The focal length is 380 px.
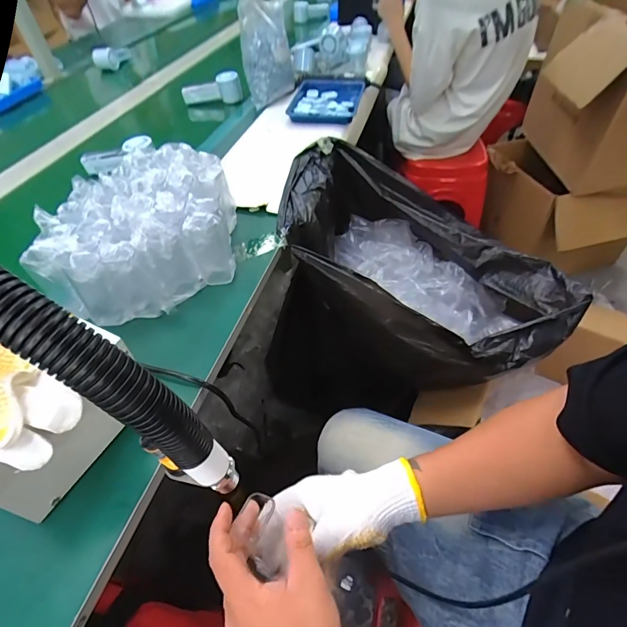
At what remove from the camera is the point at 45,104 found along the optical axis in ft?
4.249

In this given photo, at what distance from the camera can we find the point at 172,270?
532mm

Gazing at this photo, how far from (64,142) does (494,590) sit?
1472 millimetres

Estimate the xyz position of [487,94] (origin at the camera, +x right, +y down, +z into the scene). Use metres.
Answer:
(0.523, -0.658, 1.151)

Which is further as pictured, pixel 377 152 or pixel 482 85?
pixel 377 152

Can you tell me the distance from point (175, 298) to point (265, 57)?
29.09 inches

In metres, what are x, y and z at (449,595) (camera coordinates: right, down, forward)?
(0.145, 0.301, 0.409)

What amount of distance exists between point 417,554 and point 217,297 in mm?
422

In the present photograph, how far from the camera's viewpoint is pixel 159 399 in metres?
0.208

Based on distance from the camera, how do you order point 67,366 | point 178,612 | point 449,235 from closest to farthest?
point 67,366 < point 178,612 < point 449,235

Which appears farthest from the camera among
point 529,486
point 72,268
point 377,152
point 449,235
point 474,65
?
point 377,152

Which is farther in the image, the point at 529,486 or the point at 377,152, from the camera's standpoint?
the point at 377,152

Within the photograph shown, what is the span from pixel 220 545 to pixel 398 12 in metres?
1.520

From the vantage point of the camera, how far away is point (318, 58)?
44.28 inches

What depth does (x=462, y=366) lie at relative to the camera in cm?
68.7

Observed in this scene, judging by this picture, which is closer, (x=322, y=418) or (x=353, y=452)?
(x=353, y=452)

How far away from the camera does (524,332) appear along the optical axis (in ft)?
2.210

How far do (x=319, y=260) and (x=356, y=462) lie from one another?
12.59 inches

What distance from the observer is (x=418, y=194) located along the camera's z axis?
2.713 ft

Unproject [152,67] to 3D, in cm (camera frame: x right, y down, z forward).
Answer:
(-93.1, -142.1, 222.2)

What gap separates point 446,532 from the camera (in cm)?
45.9

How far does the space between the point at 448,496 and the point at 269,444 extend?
0.798 meters

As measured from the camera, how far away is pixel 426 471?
1.292 feet
